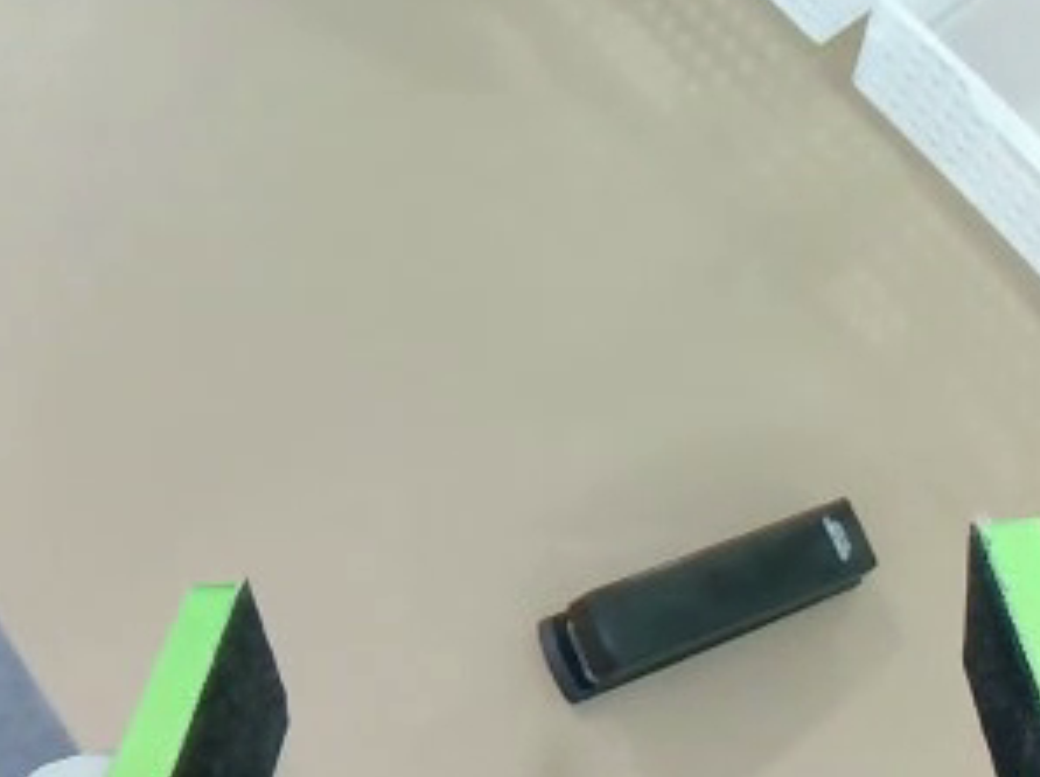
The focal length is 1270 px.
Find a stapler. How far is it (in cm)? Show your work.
Pixel: (709, 596)
Endpoints: (546, 662), (861, 536)
Span in the image = sqrt((861 - 546)**2 + (662 - 536)**2) = 339 px
Real span ~ 12.0 cm
Depth = focal length * real span / span in the image = 1270 * 12.0 / 339 = 45.0 cm
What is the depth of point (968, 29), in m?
0.575
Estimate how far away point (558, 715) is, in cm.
43.4
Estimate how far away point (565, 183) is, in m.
0.530
